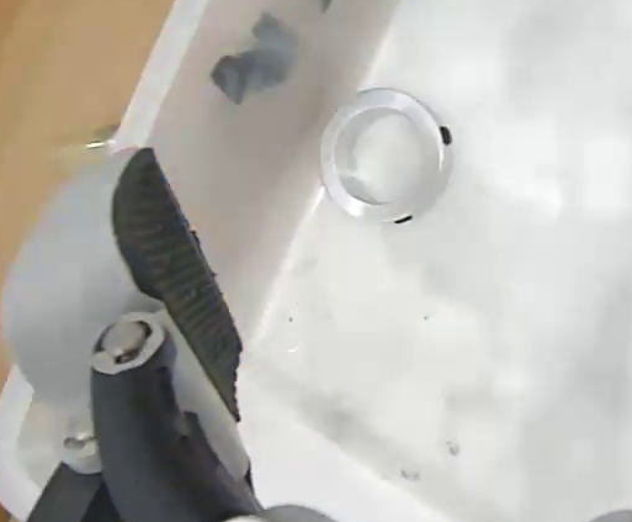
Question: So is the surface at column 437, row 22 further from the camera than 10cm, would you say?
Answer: Yes.

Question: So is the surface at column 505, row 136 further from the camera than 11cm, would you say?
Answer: Yes.

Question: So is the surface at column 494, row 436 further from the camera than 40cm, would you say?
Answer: No.

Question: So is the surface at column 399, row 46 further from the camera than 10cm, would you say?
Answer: Yes.

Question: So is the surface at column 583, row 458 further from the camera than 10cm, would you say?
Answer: Yes.

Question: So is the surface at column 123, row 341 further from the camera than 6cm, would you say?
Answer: Yes.

